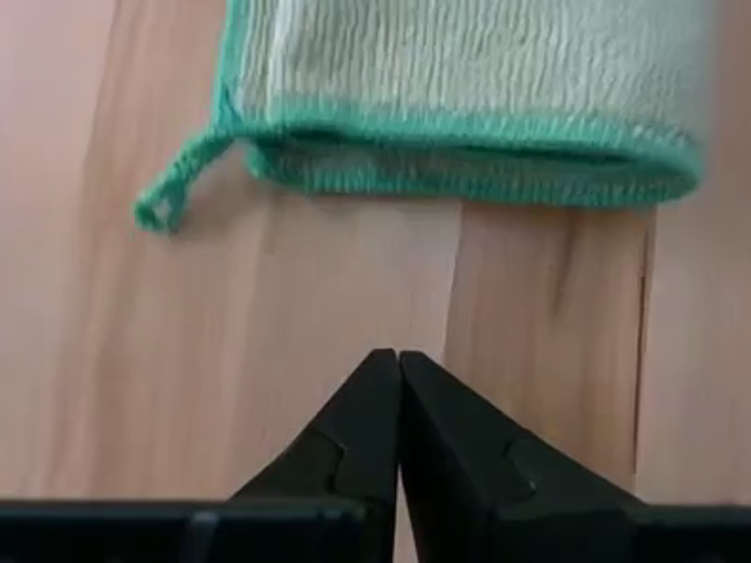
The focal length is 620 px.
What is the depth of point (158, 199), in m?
0.13
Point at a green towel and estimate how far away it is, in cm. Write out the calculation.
Location: (463, 61)
Edges: (217, 79), (708, 79)
Apparent size = 708 - 217 = 491 px
Physical size: about 9.2 cm
Depth = focal length * physical size / apparent size = 620 * 9.2 / 491 = 11.6 cm
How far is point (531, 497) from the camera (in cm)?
5.8
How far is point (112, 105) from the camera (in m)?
0.14
